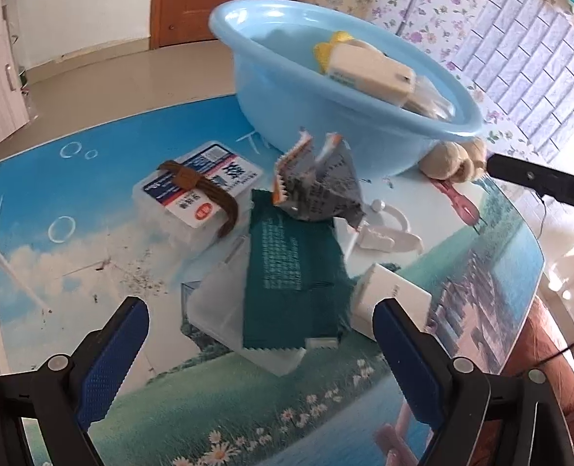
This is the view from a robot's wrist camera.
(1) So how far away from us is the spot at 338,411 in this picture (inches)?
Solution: About 5.6 inches
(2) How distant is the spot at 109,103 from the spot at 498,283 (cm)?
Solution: About 132.3 centimetres
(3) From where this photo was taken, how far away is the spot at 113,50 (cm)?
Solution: About 113.3 centimetres
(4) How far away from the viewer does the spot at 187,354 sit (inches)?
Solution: About 5.5 inches
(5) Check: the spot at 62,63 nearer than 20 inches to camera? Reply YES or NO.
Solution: NO
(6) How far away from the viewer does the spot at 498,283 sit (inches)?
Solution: About 9.1 inches
